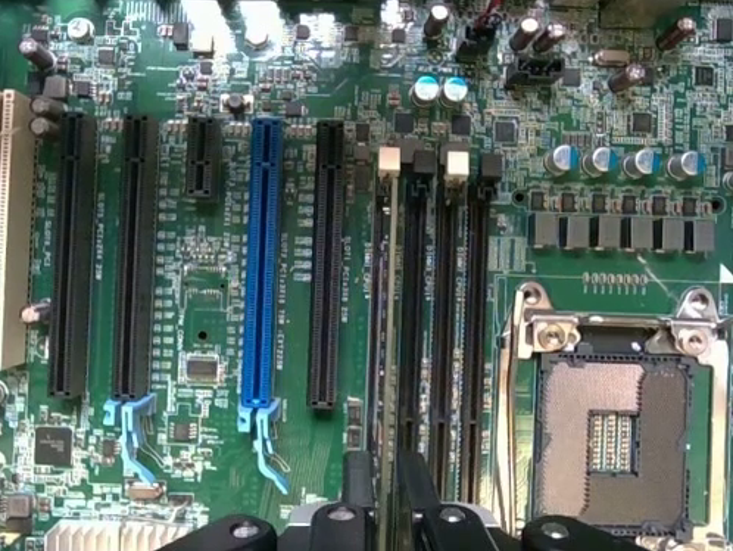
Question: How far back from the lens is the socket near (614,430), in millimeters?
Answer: 196 millimeters

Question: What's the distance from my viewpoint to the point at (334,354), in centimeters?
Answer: 18.8 centimeters

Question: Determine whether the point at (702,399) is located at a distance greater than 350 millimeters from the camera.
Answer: No

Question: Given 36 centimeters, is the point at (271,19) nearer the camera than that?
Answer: Yes

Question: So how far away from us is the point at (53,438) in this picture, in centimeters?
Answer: 18.6 centimeters

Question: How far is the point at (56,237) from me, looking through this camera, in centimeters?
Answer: 18.1 centimeters

